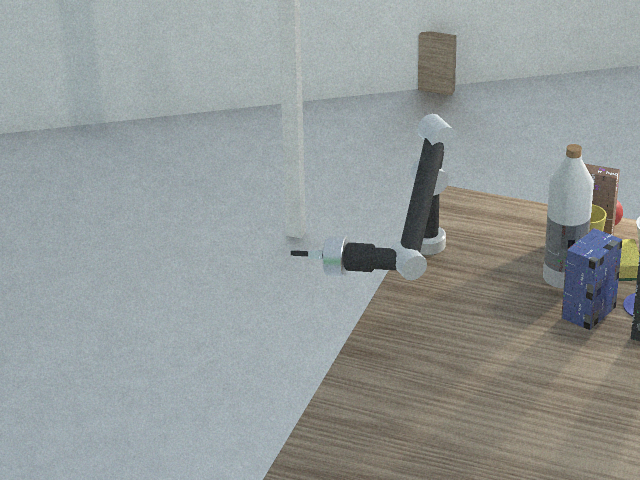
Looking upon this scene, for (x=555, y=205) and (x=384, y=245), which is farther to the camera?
(x=384, y=245)

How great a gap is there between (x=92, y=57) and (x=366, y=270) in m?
2.654

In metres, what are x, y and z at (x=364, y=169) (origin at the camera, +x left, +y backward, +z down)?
(-0.150, -5.636, -0.237)

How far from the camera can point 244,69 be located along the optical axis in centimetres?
591.9

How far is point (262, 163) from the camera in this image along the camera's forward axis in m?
5.680

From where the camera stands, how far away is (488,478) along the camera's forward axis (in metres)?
2.973

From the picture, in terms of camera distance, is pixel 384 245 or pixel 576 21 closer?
pixel 384 245

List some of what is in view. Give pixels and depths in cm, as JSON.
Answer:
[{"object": "box", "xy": [591, 278], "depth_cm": 326.3}]

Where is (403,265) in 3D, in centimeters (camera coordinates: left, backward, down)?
(-16.6, -333.1, 5.1)

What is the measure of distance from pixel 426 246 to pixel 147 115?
2587 millimetres

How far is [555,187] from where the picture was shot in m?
3.335

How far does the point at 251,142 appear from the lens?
5.798 metres

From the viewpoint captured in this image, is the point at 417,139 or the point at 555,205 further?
the point at 417,139

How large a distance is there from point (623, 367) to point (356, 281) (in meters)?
1.928

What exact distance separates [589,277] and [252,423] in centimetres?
152.6

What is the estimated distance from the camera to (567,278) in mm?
3305

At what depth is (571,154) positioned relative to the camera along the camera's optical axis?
330.5 centimetres

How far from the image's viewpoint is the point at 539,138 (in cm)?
578.5
